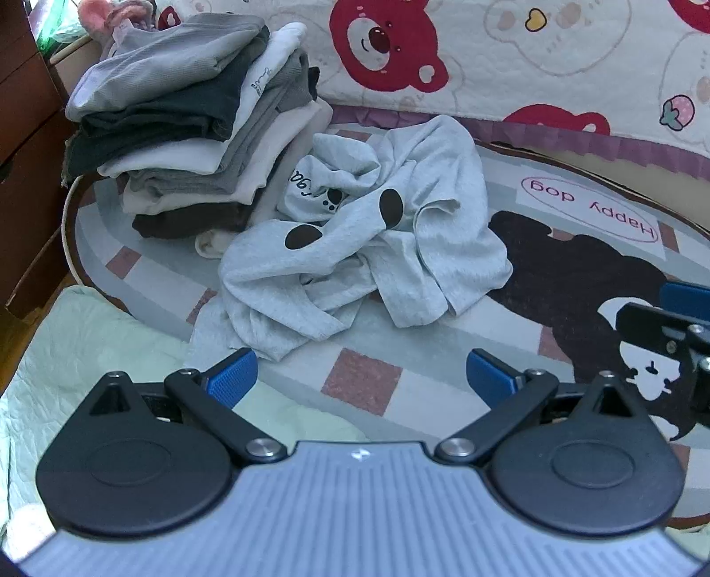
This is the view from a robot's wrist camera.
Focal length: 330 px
### Is the surface at column 630, row 150 further away from the camera than the surface at column 148, row 377?
A: No B: Yes
B: Yes

### Under 190 mm from the camera, the surface at column 99, row 270?
A: No B: Yes
A: No

### Compare the surface at column 592, row 144 with the surface at column 180, row 89: which one is closer to the camera?
A: the surface at column 592, row 144 B: the surface at column 180, row 89
B: the surface at column 180, row 89

### Give me the depth of the surface at column 287, row 168.
A: 305 mm B: 1208 mm C: 763 mm D: 483 mm
D: 483 mm

### Camera distance of the surface at column 208, row 172?
A: 160 mm B: 627 mm C: 81 mm D: 316 mm
D: 316 mm

### How long would a straight line from the surface at column 99, row 270 to the surface at column 592, row 144 be?
A: 888 mm B: 593 mm
A: 888 mm

### How far is the surface at column 148, row 377 from the surface at column 287, row 168?
A: 108 mm B: 160 mm C: 238 mm D: 354 mm
D: 354 mm

